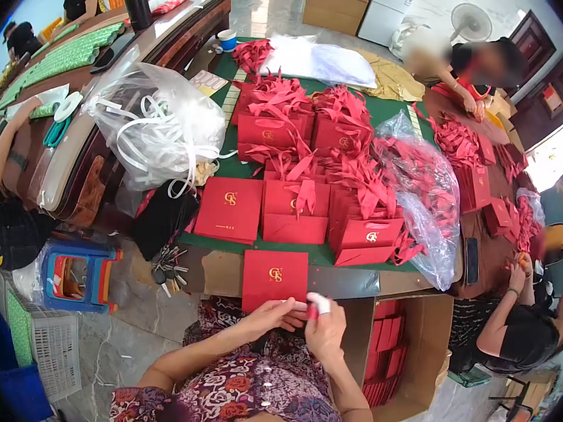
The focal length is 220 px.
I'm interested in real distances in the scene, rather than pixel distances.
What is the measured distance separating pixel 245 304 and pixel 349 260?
0.250 m

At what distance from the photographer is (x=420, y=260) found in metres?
0.490

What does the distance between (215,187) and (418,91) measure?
0.927 meters

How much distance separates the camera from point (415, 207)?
0.432m

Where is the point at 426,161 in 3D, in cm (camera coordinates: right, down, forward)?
(38.1, -12.9, 46.8)

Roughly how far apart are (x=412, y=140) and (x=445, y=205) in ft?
0.650

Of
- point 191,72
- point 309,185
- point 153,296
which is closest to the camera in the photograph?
point 309,185

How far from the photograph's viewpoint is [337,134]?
485mm

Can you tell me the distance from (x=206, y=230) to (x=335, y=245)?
289mm

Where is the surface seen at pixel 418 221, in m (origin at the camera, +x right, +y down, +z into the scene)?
(0.305, 0.023, 0.413)

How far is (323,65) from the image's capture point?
1.971ft

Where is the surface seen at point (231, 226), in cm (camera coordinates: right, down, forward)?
(-10.8, 3.3, 46.7)

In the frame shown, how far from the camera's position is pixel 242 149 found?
18.88 inches

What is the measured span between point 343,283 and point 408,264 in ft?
0.619

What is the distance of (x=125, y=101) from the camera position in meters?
0.319

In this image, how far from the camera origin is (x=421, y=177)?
470mm

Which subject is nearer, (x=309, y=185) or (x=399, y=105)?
(x=309, y=185)

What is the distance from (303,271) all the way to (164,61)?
61.6 cm

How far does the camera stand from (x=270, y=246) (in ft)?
1.574

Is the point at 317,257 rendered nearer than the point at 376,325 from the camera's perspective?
Yes

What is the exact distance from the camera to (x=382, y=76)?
2.322ft

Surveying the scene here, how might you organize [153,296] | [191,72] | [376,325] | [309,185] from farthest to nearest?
1. [153,296]
2. [376,325]
3. [191,72]
4. [309,185]
